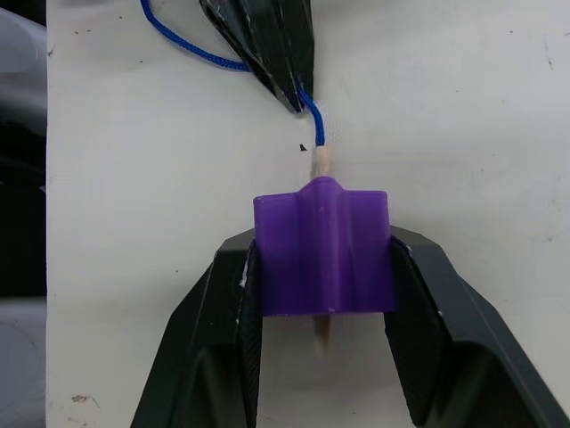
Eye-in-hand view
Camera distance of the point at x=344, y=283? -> Approximately 7.5 cm.
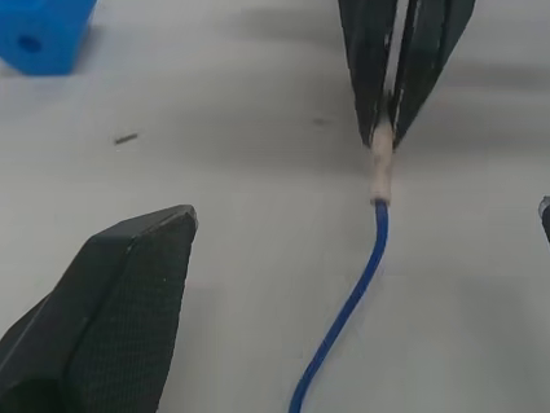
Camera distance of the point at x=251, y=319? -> Approximately 12.8 cm.
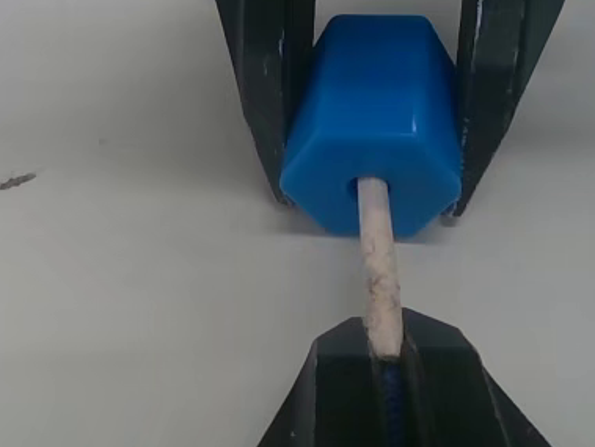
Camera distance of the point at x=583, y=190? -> Approximately 12.6 cm.
